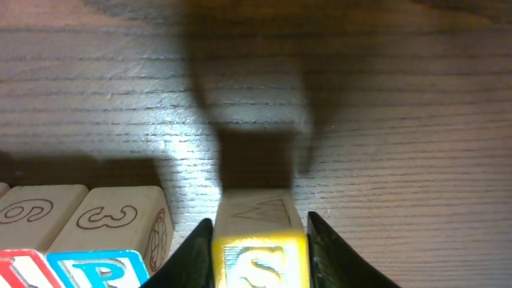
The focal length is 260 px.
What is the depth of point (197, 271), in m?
0.070
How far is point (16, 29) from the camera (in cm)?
7.4
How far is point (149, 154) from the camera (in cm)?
9.8
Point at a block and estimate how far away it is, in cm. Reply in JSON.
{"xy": [110, 246], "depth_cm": 8.2}
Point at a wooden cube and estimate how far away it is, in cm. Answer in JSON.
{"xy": [260, 238], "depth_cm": 8.2}
